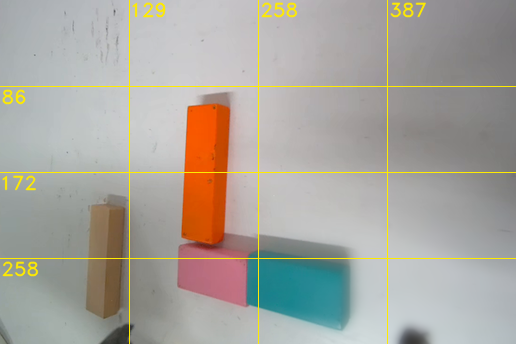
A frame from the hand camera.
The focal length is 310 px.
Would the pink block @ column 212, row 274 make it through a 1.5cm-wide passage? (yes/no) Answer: no
